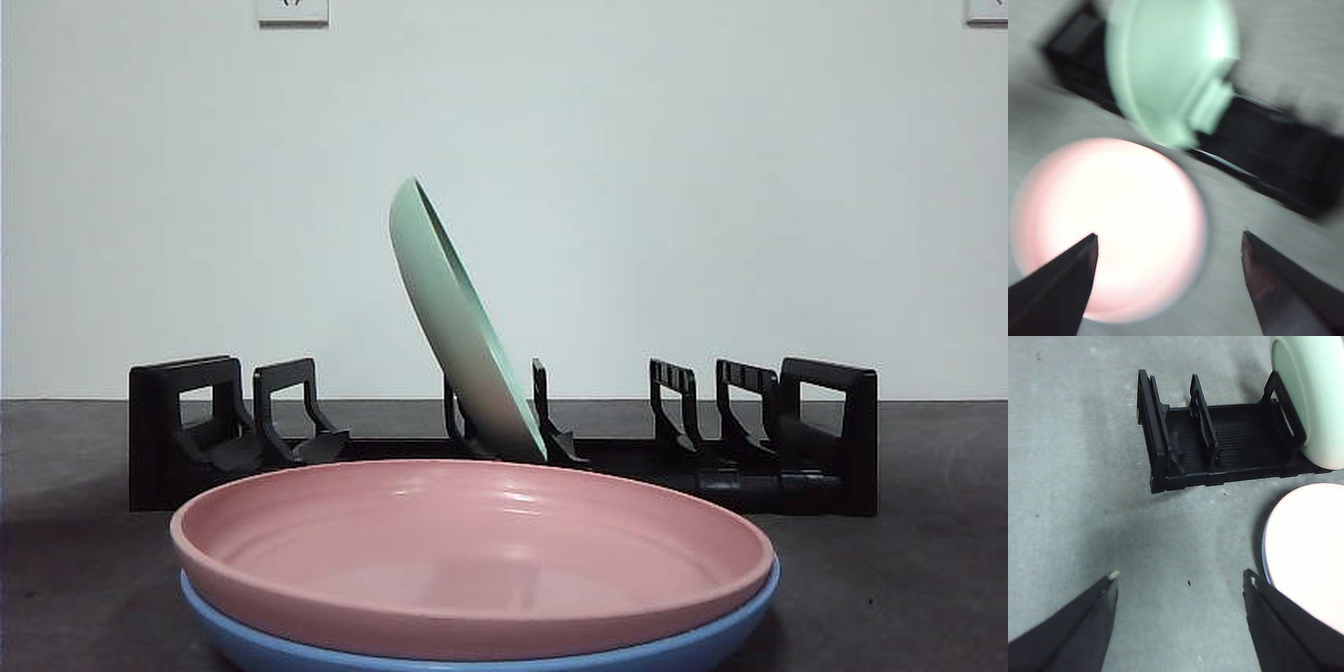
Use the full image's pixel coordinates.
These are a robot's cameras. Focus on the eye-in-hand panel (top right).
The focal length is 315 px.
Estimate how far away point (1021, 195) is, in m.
0.413
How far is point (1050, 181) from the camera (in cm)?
40.0
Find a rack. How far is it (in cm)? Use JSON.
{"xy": [1282, 160], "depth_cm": 38.8}
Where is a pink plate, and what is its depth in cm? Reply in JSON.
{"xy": [1108, 223], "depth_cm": 38.5}
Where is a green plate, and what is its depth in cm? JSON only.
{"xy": [1171, 66], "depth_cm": 37.1}
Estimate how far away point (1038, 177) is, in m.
0.417
